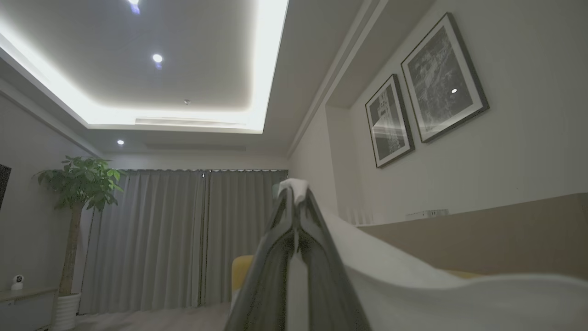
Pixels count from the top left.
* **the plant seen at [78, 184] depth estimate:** 248 cm
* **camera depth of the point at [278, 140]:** 366 cm
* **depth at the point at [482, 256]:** 82 cm
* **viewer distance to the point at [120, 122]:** 288 cm
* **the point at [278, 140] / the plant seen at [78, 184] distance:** 261 cm
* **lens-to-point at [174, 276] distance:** 322 cm
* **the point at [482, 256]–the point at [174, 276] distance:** 363 cm
